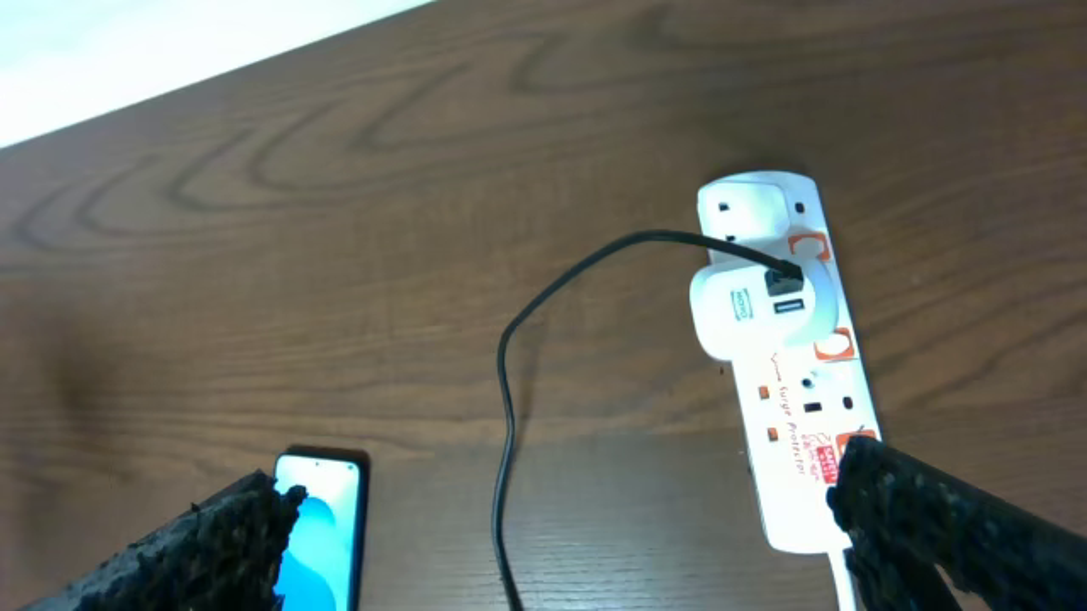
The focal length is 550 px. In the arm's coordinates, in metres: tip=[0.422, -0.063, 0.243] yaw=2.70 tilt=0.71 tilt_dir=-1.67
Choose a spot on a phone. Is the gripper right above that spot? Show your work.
Phone: pixel (318, 579)
Going straight down, the gripper lands at: (656, 456)
Error right in the image ≈ -0.228 m
Error up in the image ≈ -0.086 m
Image right, in the arm's axes = (cos(yaw), sin(yaw)) = (cos(2.70), sin(2.70)) = (-0.904, 0.427)
Image up, in the arm's axes = (-sin(yaw), cos(yaw)) = (-0.427, -0.904)
Move = error right × image right + error up × image up = -0.228 × (-0.904, 0.427) + (-0.086) × (-0.427, -0.904) = (0.243, -0.020) m
Goal = tip + move = (0.422, -0.063) + (0.243, -0.020) = (0.665, -0.083) m
Distance to move = √(0.243² + (-0.020)²) = 0.244 m
Lined up (within 0.02 m)? 0.244 ≥ 0.02, so no
